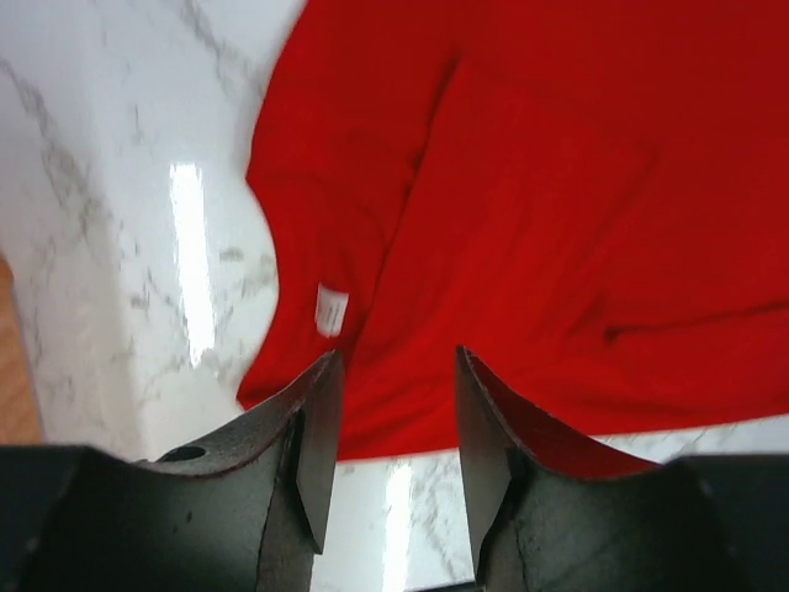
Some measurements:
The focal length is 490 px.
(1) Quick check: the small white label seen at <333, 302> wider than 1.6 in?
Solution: No.
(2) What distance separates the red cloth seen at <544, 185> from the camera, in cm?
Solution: About 31.5 cm.
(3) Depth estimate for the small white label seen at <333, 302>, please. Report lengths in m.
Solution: About 0.303 m.
